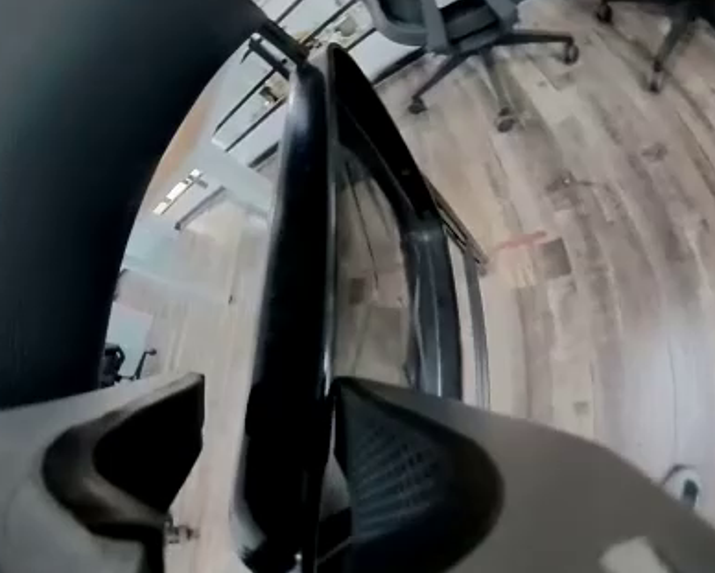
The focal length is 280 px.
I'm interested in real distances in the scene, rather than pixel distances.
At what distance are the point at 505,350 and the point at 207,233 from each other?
6.904 feet

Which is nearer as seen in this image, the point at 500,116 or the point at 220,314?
the point at 500,116

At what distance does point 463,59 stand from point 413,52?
1.360 ft

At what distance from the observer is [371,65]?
1.23 metres

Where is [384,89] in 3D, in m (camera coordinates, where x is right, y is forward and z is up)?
(0.195, 1.250, 0.995)

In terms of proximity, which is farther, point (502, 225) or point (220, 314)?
point (220, 314)

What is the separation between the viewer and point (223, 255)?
66.80 inches

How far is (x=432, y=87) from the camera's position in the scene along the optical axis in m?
1.07

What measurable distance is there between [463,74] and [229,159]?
3.533 ft

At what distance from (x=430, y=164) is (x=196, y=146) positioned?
83.4 centimetres

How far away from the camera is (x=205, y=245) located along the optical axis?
1.93 m

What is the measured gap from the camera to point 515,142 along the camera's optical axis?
32.59 inches

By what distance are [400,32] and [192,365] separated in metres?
1.92

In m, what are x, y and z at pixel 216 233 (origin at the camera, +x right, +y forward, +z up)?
(-1.052, 1.874, 0.391)

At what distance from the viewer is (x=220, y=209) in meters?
1.99

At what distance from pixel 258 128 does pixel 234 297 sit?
119.0 centimetres

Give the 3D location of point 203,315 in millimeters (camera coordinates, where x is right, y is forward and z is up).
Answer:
(-968, 1604, -220)

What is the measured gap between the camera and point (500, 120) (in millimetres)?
816

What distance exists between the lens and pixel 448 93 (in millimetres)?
1020

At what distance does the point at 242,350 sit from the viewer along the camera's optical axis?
129.9 centimetres
